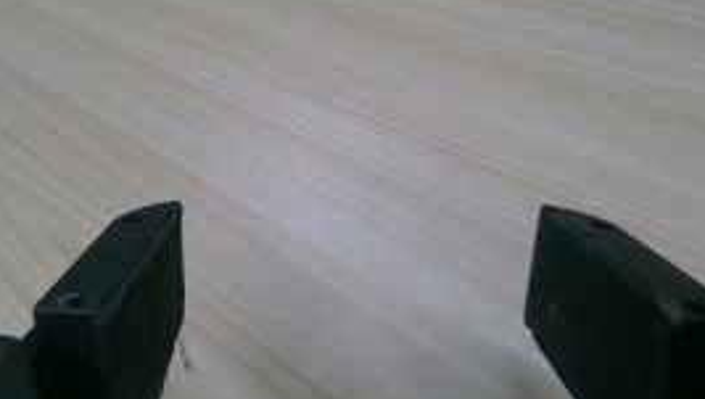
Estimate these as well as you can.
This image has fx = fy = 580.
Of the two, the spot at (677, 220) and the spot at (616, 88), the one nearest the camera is the spot at (677, 220).
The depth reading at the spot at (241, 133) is 6.7 inches.
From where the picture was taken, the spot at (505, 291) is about 5.1 inches away.
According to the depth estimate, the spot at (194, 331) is 5.3 inches from the camera.
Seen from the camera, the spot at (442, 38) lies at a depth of 7.1 inches.
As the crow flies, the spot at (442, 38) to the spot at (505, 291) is 3.5 inches.
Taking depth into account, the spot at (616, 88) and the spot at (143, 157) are 5.3 inches apart.
